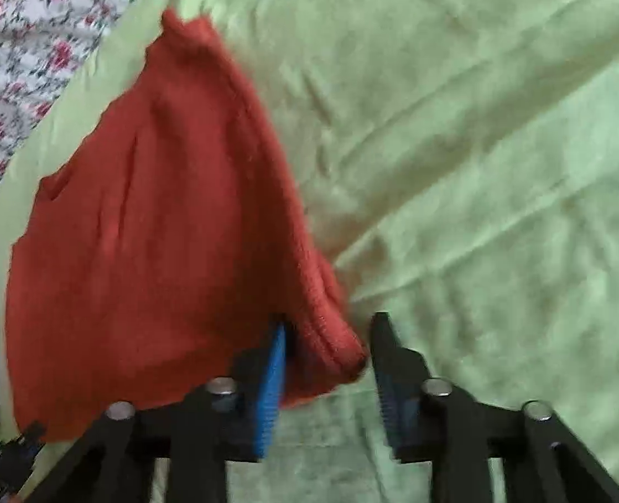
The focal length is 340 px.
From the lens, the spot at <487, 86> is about 10.4cm away.
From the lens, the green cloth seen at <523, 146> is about 9.4cm away.
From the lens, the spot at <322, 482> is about 11.2cm away.
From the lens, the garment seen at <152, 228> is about 17.5cm away.
